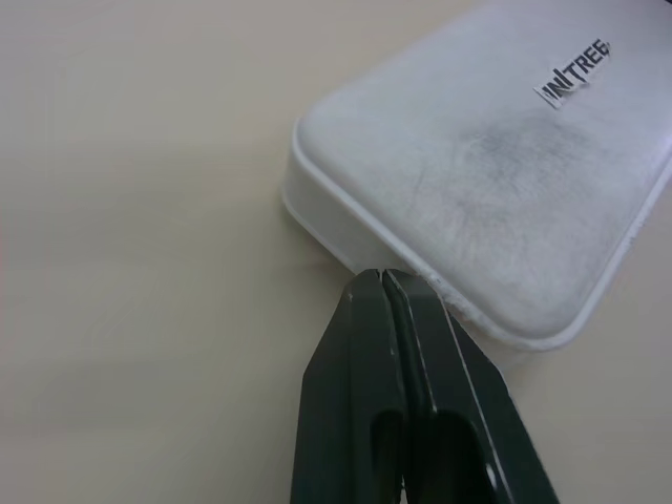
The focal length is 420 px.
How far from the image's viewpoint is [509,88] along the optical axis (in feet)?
0.407

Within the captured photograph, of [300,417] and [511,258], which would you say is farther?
[511,258]

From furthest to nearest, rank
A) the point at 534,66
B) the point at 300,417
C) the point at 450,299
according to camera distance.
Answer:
1. the point at 534,66
2. the point at 450,299
3. the point at 300,417

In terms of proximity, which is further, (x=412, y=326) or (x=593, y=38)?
(x=593, y=38)

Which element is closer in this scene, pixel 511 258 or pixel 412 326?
pixel 412 326

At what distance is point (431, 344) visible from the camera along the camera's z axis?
0.063 m

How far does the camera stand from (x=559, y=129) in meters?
0.120

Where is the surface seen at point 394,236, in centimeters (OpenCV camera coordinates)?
(1.4, -0.4, 9.7)

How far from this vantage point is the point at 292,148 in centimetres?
10.6

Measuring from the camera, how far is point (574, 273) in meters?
0.097

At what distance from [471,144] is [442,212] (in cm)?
2.6

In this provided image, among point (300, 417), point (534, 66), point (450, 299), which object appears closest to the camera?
point (300, 417)

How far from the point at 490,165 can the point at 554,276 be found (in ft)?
0.108

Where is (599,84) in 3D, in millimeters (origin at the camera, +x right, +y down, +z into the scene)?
(87, -56, 135)

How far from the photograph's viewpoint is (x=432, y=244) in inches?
3.69

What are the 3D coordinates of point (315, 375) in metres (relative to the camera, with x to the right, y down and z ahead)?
(-0.003, 0.019, 0.064)

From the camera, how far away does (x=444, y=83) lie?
0.395 ft

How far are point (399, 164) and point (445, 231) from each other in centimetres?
2.1

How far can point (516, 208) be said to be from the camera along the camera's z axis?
0.103m

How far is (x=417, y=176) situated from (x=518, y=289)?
0.116ft

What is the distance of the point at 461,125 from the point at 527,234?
0.117ft

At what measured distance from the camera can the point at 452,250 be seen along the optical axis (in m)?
0.093

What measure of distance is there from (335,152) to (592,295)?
2.79 inches
